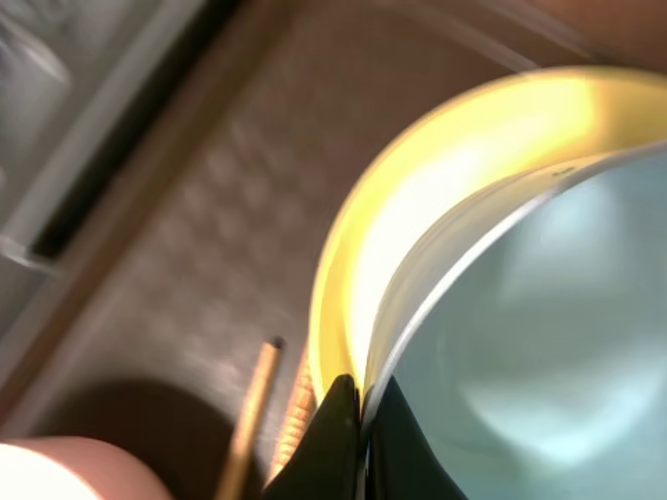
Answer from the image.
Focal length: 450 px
1. The yellow plate at pixel (475, 181) is it farther from camera than the point at (623, 422)?
Yep.
2. Does the point at (243, 420) appear closer to the camera than the light blue bowl at pixel (613, 320) in this picture?
Nope.
3. How far into the scene is the point at (420, 445), counting from the camera? (in mm) Roughly is fine.
Approx. 67 mm.
4. Please compute the straight-line distance between the light blue bowl at pixel (613, 320) and the yellow plate at pixel (475, 181). (in mm) Roughly is fine.
Approx. 68 mm.
5. So how far away from us is the point at (626, 214) in this picture? (in mm) Roughly is fine.
Approx. 122 mm.
6. Camera-to-point at (124, 339) range? (in mm) Roughly is fine.
Approx. 193 mm.
7. What's the z-distance of the point at (210, 89) from the camera? (in mm) Roughly is fine.
Approx. 196 mm.
8. Work out how far the point at (588, 420) is from the camera's viewpoint. (in mm) Roughly is fine.
Approx. 136 mm.
